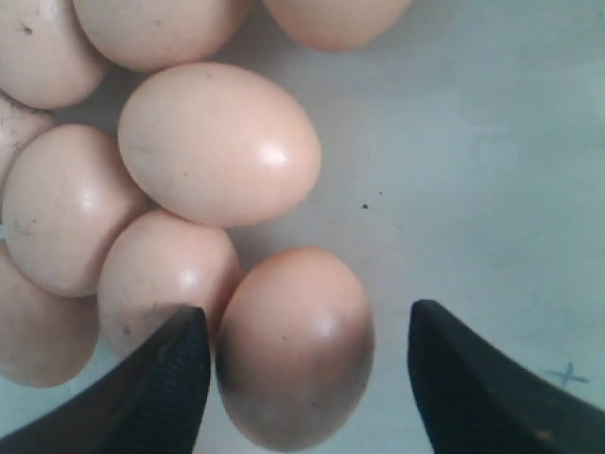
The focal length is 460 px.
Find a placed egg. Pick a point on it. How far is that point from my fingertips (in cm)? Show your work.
Where the fingertips would meet: at (306, 340), depth ~ 12.0 cm
Placed egg: at (295, 347), depth ~ 10.4 cm
Forward = object depth - fingertip depth = 10.4 - 12.0 = -1.6 cm
Right of the fingertips ~ -0.3 cm
Down from the fingertips ~ -0.3 cm
Distance = sqrt(forward**2 + right**2 + down**2) = sqrt((-1.6)**2 + (-0.3)**2 + (-0.3)**2) = 1.7 cm
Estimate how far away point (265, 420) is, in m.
0.106
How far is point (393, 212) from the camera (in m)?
0.137
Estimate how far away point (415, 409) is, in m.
0.148
